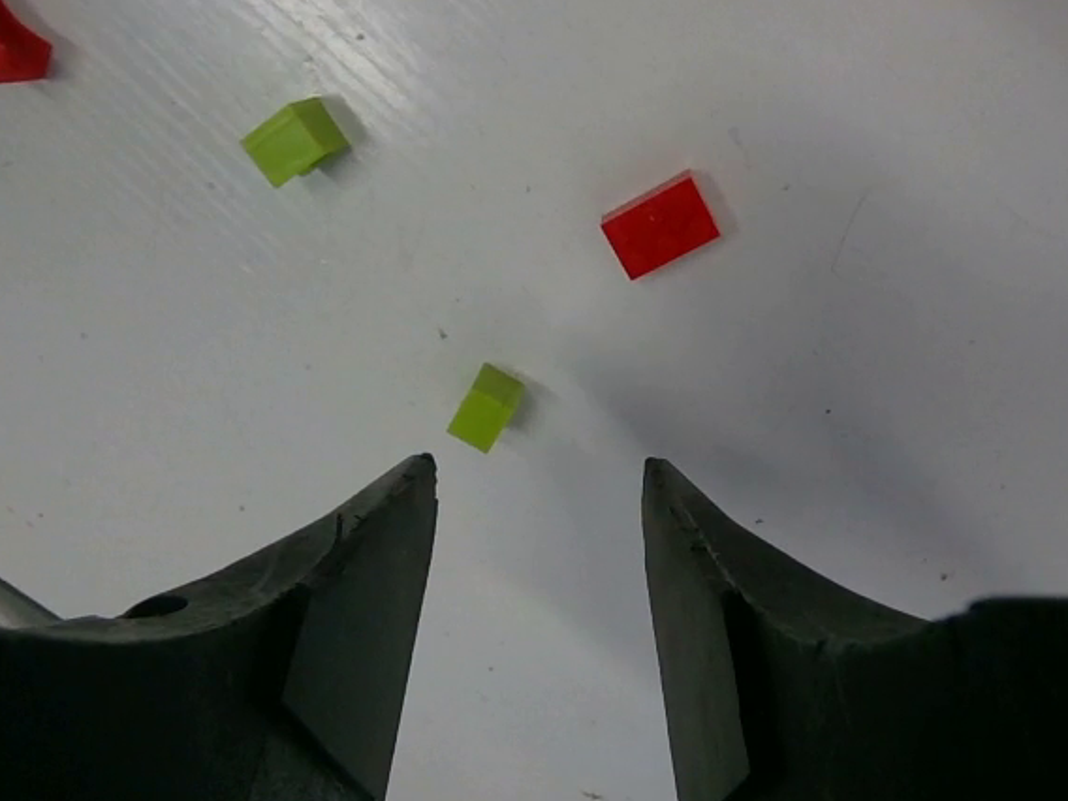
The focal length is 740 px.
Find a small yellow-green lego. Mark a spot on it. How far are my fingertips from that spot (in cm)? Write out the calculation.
Where the fingertips would meet: pixel (535, 473), depth ≈ 14.9 cm
Small yellow-green lego: pixel (298, 136), depth ≈ 16.8 cm
Forward = object depth - fingertip depth = 16.8 - 14.9 = 1.9 cm
Right of the fingertips ≈ -5.5 cm
Down from the fingertips ≈ -7.4 cm
Distance = sqrt(forward^2 + right^2 + down^2) = sqrt(1.9^2 + (-5.5)^2 + (-7.4)^2) = 9.4 cm
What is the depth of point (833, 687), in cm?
4.6
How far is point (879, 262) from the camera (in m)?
0.181
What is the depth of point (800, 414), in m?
0.201
